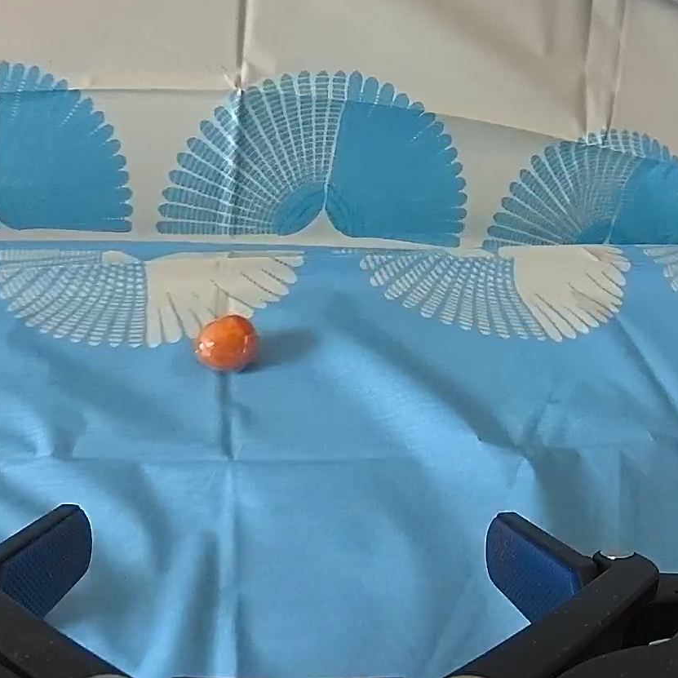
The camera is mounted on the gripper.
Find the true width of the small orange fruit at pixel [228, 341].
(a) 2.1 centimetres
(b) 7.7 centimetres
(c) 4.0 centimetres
c
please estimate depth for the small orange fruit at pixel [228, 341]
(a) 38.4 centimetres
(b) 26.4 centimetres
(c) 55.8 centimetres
a
